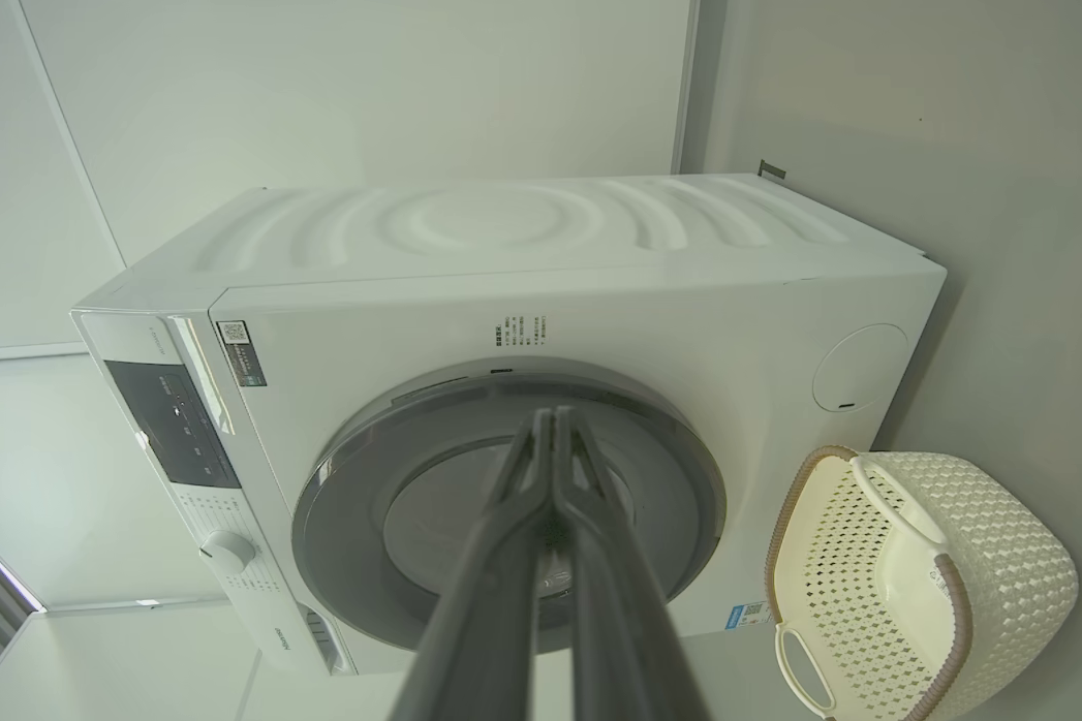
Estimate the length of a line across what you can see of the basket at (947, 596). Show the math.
True size ≈ 30.4 cm
Endpoints: (766, 583), (1071, 605)
Apparent size = √((1071 - 766)² + (605 - 583)²) = 306 px
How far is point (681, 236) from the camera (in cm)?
55.2
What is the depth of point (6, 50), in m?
0.773
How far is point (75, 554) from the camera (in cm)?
128.4
